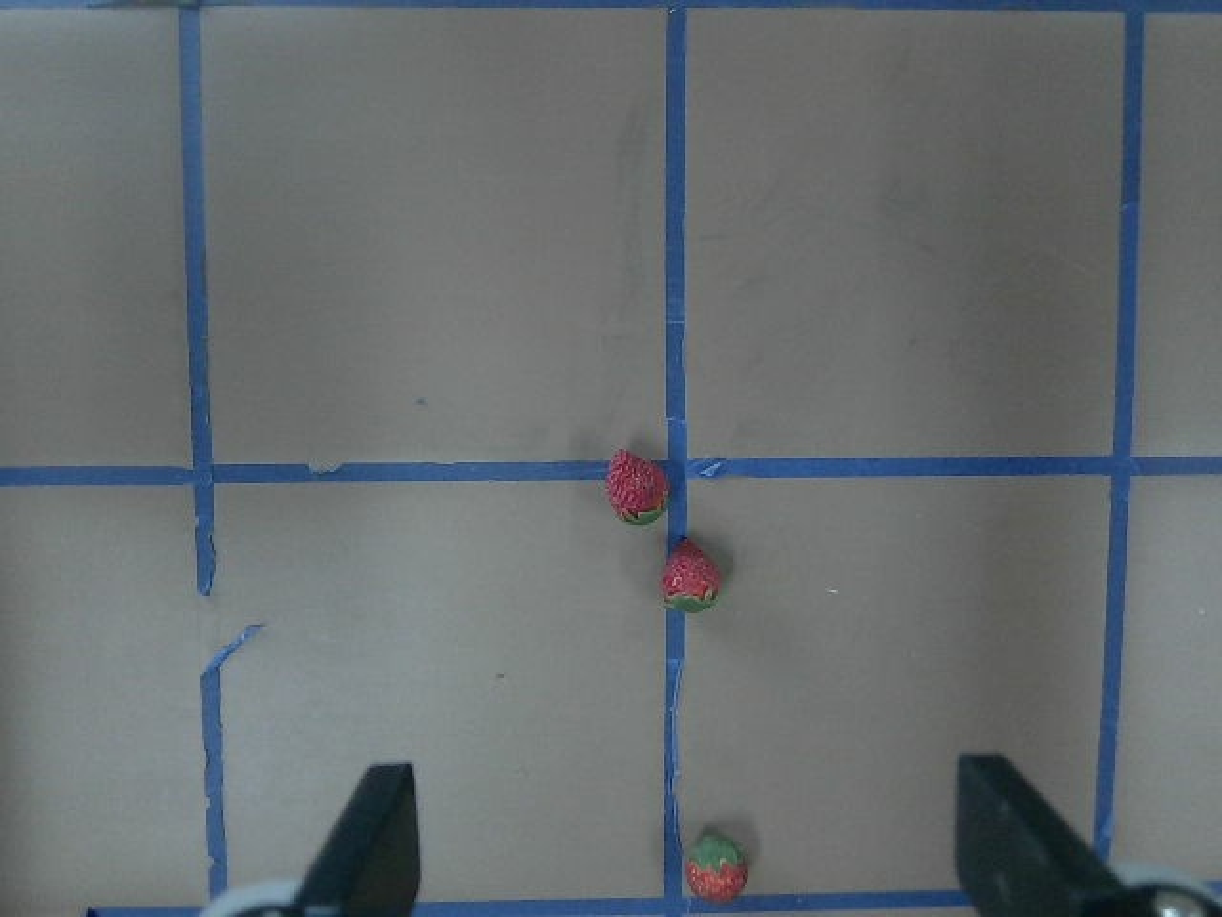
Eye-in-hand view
(1) For a two-finger grasp, how wide is the strawberry at 638,488? Tell me briefly.
Solution: 0.031m or so.
(2) At what distance from the camera does the strawberry at 638,488 appear? Tell me briefly.
Solution: That's 0.431m.
